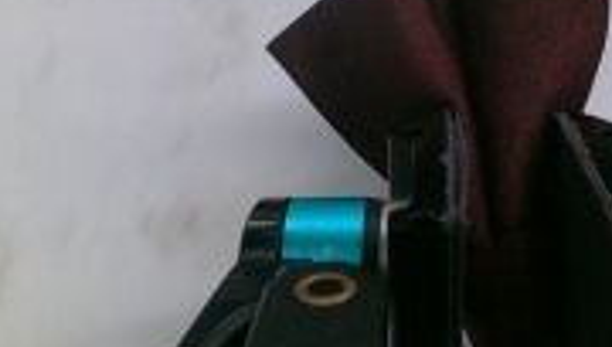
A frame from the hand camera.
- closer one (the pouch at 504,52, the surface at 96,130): The pouch at 504,52.
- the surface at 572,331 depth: 3.5 inches.
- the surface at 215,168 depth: 6.1 inches.
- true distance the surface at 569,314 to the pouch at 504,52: 1.5 inches.
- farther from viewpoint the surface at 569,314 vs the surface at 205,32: The surface at 205,32.
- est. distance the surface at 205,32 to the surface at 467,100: 3.5 inches.
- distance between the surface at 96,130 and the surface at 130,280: 1.5 inches.
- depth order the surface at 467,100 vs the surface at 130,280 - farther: The surface at 130,280.
